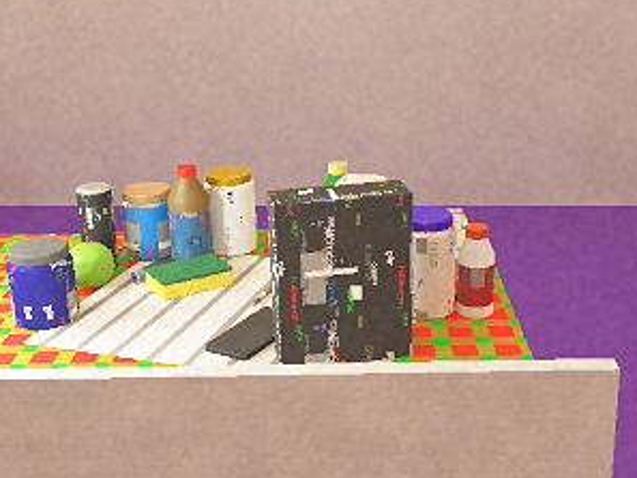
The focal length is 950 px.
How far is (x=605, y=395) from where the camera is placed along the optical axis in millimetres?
832

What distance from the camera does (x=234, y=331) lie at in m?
1.238

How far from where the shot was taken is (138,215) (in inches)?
58.27

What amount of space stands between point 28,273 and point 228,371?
0.506m

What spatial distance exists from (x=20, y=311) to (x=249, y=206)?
399 mm

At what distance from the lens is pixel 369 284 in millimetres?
1129

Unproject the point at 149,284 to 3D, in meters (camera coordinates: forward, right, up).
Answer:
(1.399, -0.250, -0.067)

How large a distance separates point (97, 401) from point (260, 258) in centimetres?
68.0

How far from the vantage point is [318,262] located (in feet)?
3.634

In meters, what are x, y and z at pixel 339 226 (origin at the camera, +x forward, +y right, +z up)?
(1.098, 0.025, 0.015)

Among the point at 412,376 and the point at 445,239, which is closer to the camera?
the point at 412,376

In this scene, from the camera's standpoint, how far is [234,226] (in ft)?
4.899

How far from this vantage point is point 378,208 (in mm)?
1100

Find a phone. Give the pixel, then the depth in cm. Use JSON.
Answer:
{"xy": [245, 337], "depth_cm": 121.8}

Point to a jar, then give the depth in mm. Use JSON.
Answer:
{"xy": [434, 262], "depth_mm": 1234}

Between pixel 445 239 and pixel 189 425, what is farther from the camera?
pixel 445 239

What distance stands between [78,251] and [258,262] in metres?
0.278

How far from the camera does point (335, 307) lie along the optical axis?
1131 mm
